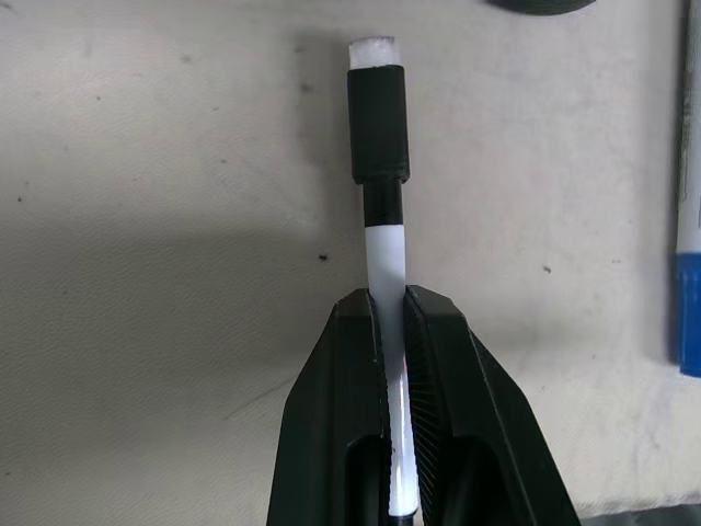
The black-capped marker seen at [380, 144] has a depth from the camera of 3.6 inches.
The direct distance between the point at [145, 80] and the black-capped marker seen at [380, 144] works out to 2.1 inches.
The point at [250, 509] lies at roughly 3.8 inches from the camera.
